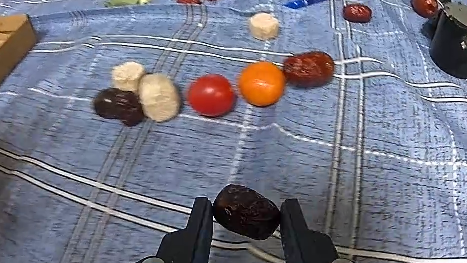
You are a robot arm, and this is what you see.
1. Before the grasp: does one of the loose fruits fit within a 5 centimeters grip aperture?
Yep.
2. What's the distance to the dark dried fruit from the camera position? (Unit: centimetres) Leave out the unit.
11.4
